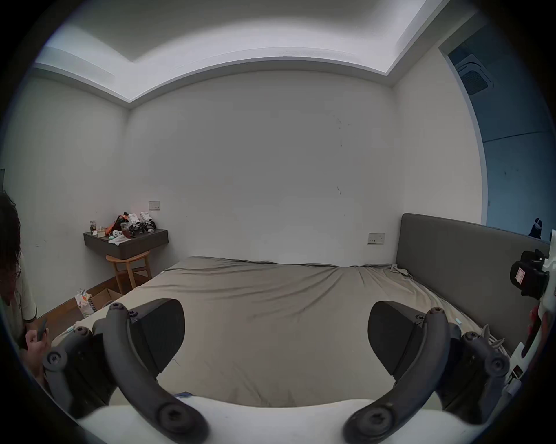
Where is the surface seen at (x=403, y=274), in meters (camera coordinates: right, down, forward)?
(1.059, 0.441, 1.087)

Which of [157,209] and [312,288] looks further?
[157,209]

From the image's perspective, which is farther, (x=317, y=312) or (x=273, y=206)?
(x=273, y=206)

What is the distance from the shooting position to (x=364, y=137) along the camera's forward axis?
4.005 ft

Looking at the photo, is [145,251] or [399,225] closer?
[145,251]

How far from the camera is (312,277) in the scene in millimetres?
1154

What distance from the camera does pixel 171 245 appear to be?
1.48 m

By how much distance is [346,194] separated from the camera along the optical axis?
4.289ft

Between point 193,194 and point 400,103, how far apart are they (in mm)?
2252

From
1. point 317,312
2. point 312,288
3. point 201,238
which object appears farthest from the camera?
point 201,238

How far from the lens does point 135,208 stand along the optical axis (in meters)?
1.46

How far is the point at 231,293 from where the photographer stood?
89.3 cm

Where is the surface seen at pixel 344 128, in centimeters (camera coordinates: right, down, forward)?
(58.4, -82.8, 122.6)

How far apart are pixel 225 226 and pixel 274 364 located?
3.852ft

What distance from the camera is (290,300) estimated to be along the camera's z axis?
0.86 meters

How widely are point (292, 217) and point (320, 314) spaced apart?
820 millimetres

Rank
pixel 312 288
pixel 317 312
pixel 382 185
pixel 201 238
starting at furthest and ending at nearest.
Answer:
pixel 201 238, pixel 382 185, pixel 312 288, pixel 317 312

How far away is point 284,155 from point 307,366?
4.522 ft

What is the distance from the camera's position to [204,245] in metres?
1.46

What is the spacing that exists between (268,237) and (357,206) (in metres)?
0.81

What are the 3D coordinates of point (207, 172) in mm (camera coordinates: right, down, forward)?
(-643, -453, 1360)

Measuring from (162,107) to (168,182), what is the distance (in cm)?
96.9

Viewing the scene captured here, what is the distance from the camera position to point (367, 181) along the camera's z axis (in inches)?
50.20
